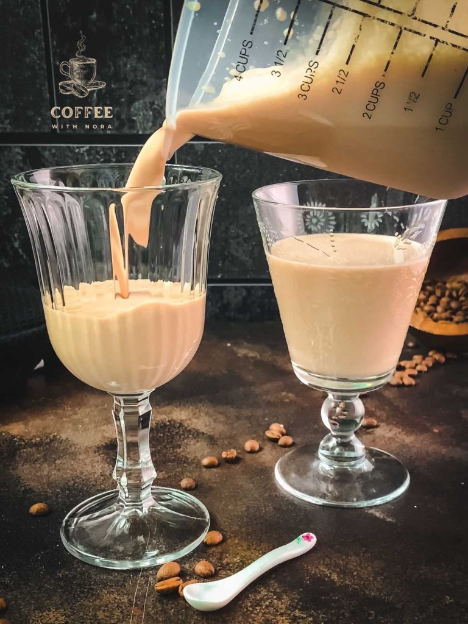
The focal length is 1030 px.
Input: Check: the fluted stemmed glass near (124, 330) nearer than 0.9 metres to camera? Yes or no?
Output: yes
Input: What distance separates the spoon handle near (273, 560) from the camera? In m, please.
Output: Approximately 0.400 metres.
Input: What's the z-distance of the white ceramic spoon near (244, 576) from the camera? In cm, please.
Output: About 39.2 centimetres from the camera.
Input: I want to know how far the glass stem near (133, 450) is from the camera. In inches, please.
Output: The glass stem near (133, 450) sits about 17.2 inches away.
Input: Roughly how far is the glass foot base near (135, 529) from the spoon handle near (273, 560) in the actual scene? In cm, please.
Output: Roughly 6.7 centimetres.
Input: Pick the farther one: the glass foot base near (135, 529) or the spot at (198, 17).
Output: My answer is the glass foot base near (135, 529).
